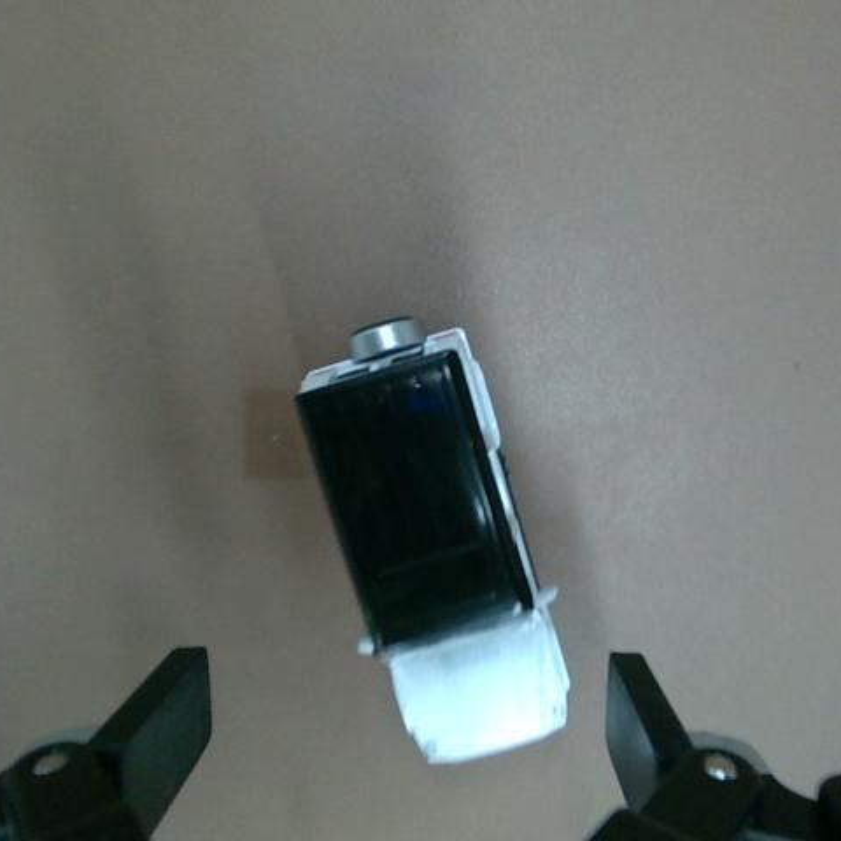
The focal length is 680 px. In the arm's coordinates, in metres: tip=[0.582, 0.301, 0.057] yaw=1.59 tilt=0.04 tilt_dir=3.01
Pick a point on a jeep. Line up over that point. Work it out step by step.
Jeep: at (433, 558)
Spot straight below the gripper: (417, 652)
Offset right in the image ≈ 0.005 m
Offset up in the image ≈ 0.026 m
Image right, in the arm's axes = (cos(yaw), sin(yaw)) = (cos(1.59), sin(1.59)) = (-0.019, 1.000)
Image up, in the arm's axes = (-sin(yaw), cos(yaw)) = (-1.000, -0.019)
Move = offset right × image right + offset up × image up = 0.005 × (-0.019, 1.000) + 0.026 × (-1.000, -0.019) = (-0.026, 0.005) m
New position = tip + move = (0.582, 0.301) + (-0.026, 0.005) = (0.556, 0.306) m
Distance to move = √((-0.026)² + 0.005²) = 0.026 m
Already lined up (within 0.02 m)? 0.026 ≥ 0.02, so no
